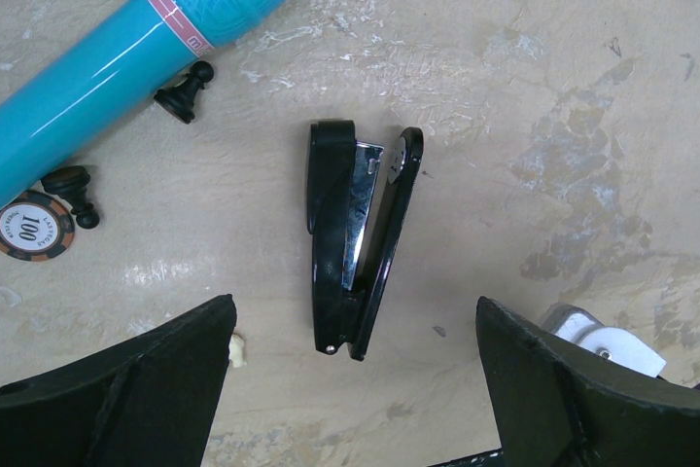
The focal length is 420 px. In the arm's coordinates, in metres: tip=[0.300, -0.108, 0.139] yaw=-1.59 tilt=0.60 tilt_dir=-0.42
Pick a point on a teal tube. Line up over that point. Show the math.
Teal tube: pixel (135, 53)
Going straight down, the gripper lands at: (316, 228)
Gap right in the image ≈ -0.080 m
Gap up in the image ≈ 0.089 m
Image right, in the arm's axes = (cos(yaw), sin(yaw)) = (cos(-1.59), sin(-1.59)) = (-0.019, -1.000)
Image up, in the arm's axes = (-sin(yaw), cos(yaw)) = (1.000, -0.019)
Move = gap right × image right + gap up × image up = -0.080 × (-0.019, -1.000) + 0.089 × (1.000, -0.019) = (0.091, 0.078) m
New position = tip + move = (0.300, -0.108) + (0.091, 0.078) = (0.391, -0.030) m
Distance to move = √(0.091² + 0.078²) = 0.120 m
Already lined up (within 0.02 m)? 0.120 ≥ 0.02, so no
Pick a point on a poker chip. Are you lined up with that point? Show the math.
Poker chip: pixel (29, 229)
Going straight down, the gripper lands at: (316, 228)
Gap right in the image ≈ -0.152 m
Gap up in the image ≈ 0.003 m
Image right, in the arm's axes = (cos(yaw), sin(yaw)) = (cos(-1.59), sin(-1.59)) = (-0.019, -1.000)
Image up, in the arm's axes = (-sin(yaw), cos(yaw)) = (1.000, -0.019)
Move = gap right × image right + gap up × image up = -0.152 × (-0.019, -1.000) + 0.003 × (1.000, -0.019) = (0.006, 0.152) m
New position = tip + move = (0.300, -0.108) + (0.006, 0.152) = (0.306, 0.044) m
Distance to move = √(0.006² + 0.152²) = 0.152 m
Lined up (within 0.02 m)? 0.152 ≥ 0.02, so no
